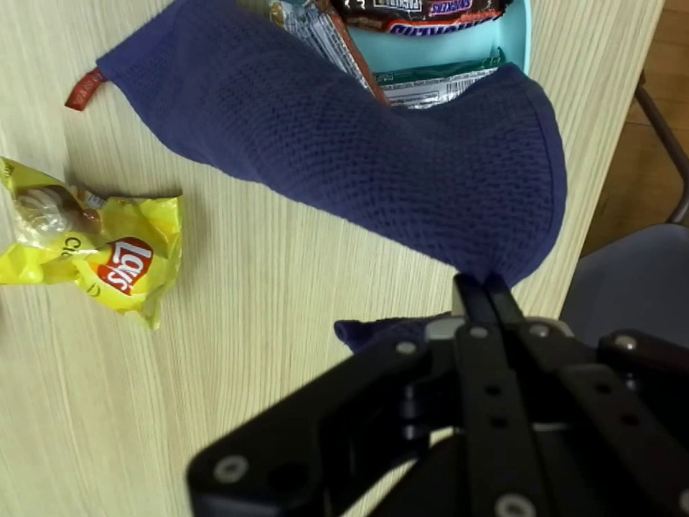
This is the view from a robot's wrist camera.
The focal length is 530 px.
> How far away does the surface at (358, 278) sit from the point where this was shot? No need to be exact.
51 cm
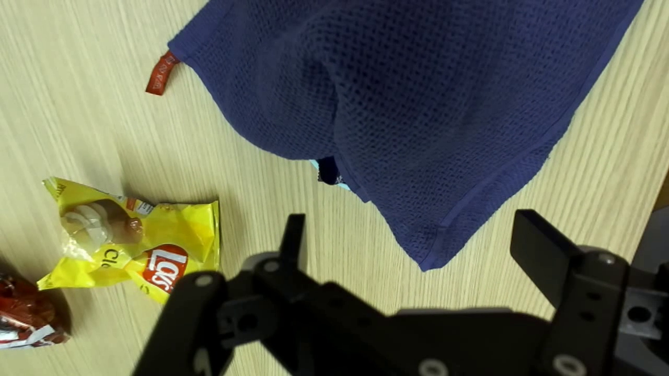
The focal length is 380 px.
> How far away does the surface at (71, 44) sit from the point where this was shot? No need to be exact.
30 cm
